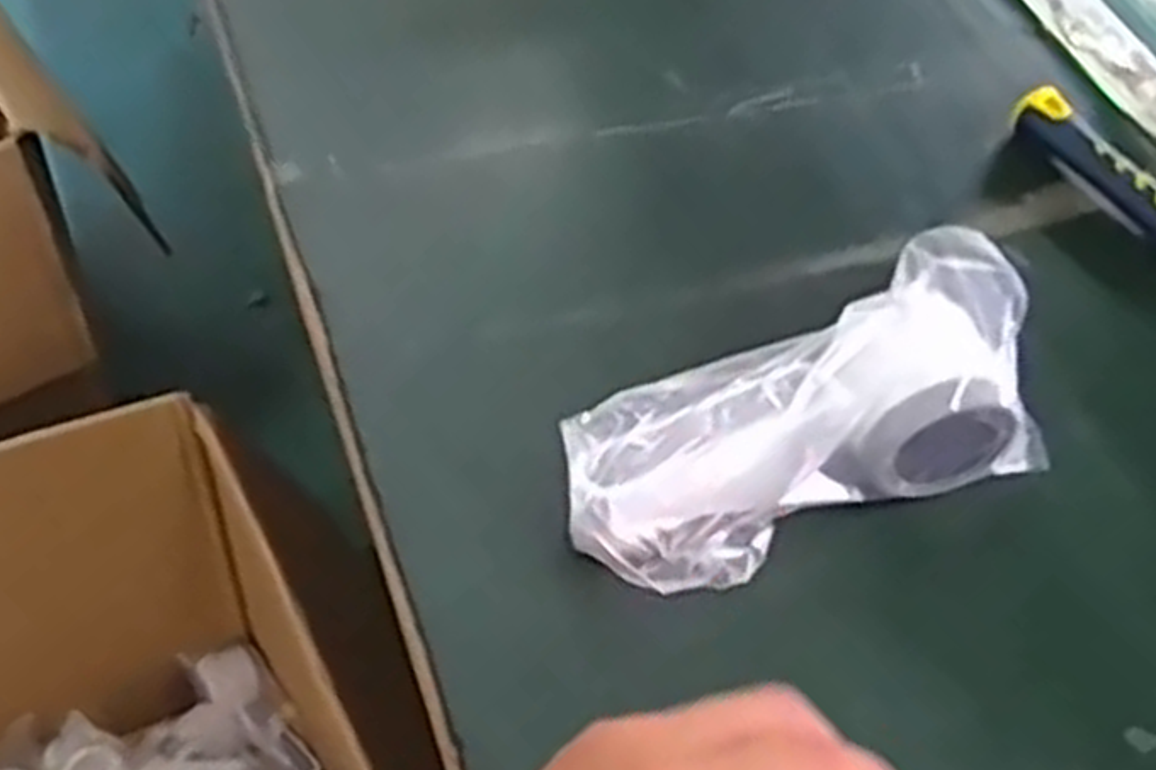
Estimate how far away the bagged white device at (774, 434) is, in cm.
44.8
